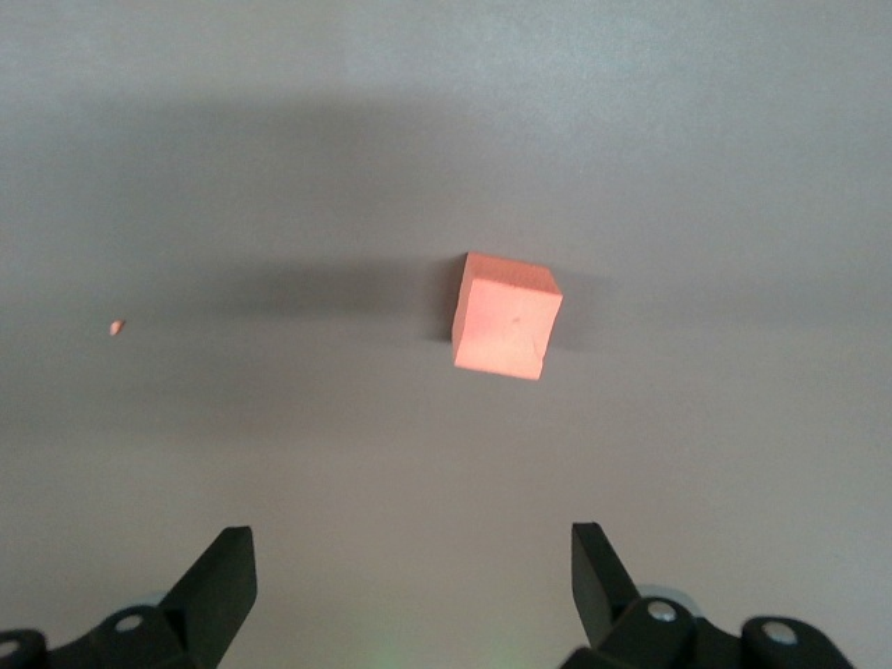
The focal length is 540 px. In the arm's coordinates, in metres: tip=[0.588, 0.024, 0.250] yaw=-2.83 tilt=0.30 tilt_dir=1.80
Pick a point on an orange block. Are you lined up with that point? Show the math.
Orange block: pixel (505, 315)
Where the gripper would land: (439, 277)
Error right in the picture ~ 0.044 m
Error up in the picture ~ -0.008 m
Picture right, in the arm's axes = (cos(yaw), sin(yaw)) = (cos(-2.83), sin(-2.83)) = (-0.952, -0.307)
Picture up, in the arm's axes = (-sin(yaw), cos(yaw)) = (0.307, -0.952)
Move = error right * picture right + error up * picture up = 0.044 * (-0.952, -0.307) + (-0.008) * (0.307, -0.952) = (-0.044, -0.006) m
New position = tip + move = (0.588, 0.024) + (-0.044, -0.006) = (0.544, 0.018) m
Length of the move = sqrt((-0.044)**2 + (-0.006)**2) = 0.044 m
Lined up (within 0.02 m)? 0.044 >= 0.02, so no
